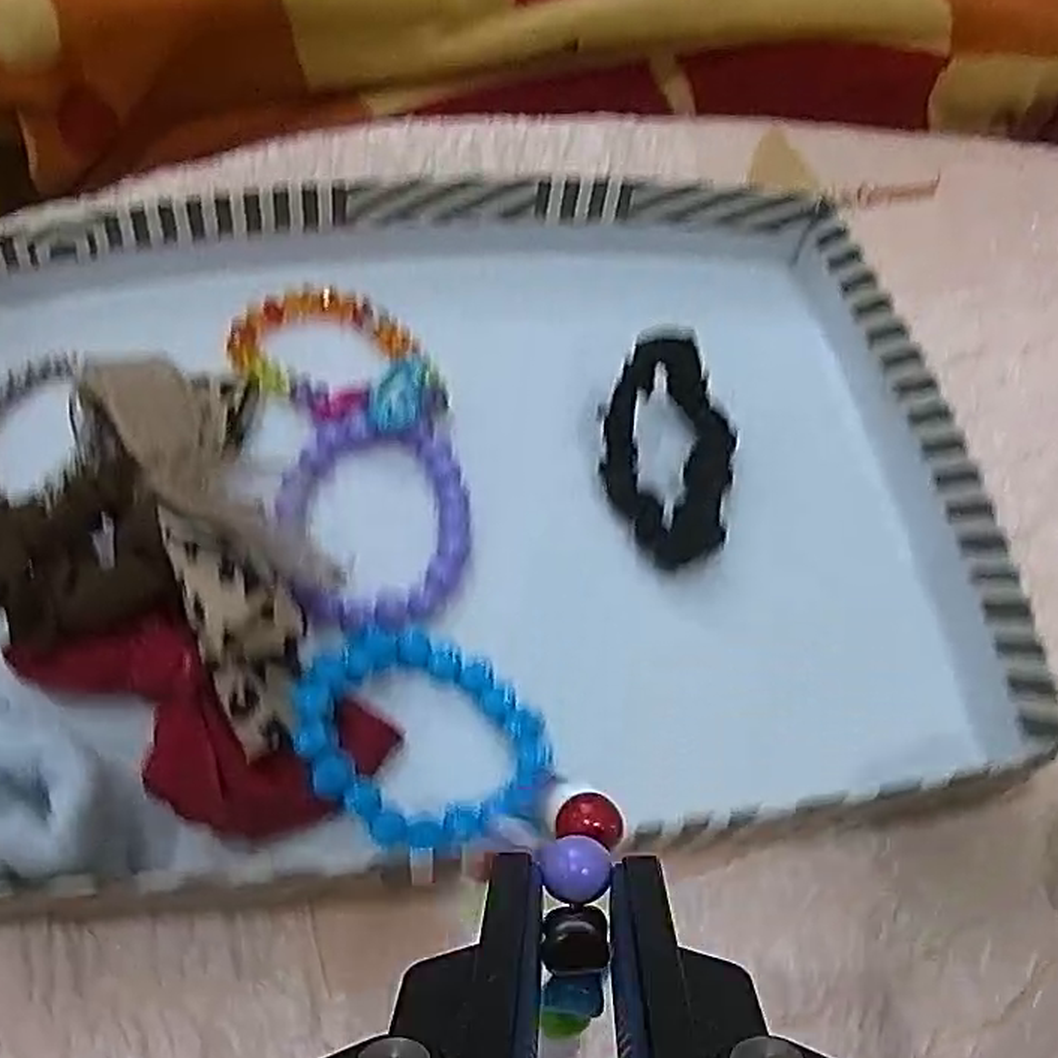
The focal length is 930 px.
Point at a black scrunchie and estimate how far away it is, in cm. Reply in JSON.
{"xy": [684, 535], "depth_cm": 26.3}
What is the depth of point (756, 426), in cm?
29.8
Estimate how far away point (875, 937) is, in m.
0.232
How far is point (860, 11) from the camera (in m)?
0.311
